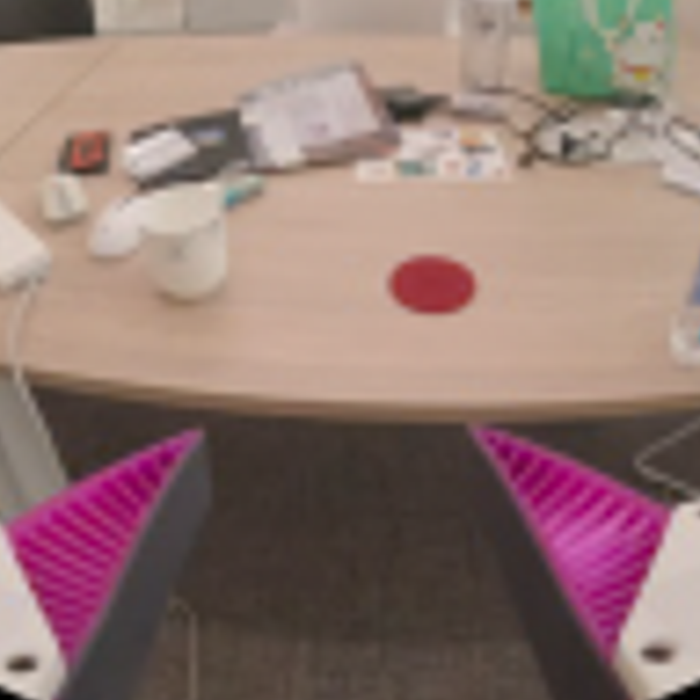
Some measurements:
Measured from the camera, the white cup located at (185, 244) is sixty centimetres away.
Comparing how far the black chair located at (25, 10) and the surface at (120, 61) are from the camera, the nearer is the surface at (120, 61).
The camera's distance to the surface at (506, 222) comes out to seventy-six centimetres.
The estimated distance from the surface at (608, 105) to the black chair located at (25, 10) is one hundred sixty-four centimetres.
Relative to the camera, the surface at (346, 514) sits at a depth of one hundred fifty-six centimetres.
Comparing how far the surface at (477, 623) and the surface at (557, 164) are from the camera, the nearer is the surface at (557, 164).
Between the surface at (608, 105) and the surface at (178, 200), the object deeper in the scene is the surface at (608, 105).
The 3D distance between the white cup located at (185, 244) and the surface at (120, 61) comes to eighty-six centimetres.
